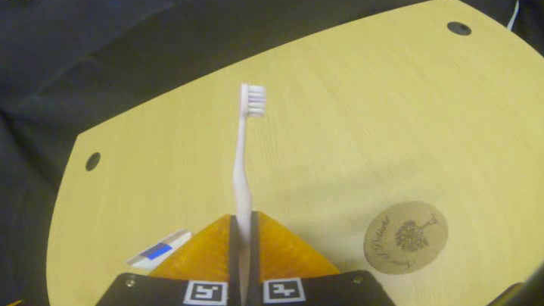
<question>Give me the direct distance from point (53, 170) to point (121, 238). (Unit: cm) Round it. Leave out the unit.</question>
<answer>52</answer>
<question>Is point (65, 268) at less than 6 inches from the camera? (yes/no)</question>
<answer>No.</answer>
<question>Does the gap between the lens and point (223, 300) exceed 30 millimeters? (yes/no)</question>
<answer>Yes.</answer>
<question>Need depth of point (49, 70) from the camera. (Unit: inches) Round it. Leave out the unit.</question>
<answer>17</answer>
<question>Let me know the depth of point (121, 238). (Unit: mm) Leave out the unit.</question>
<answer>312</answer>
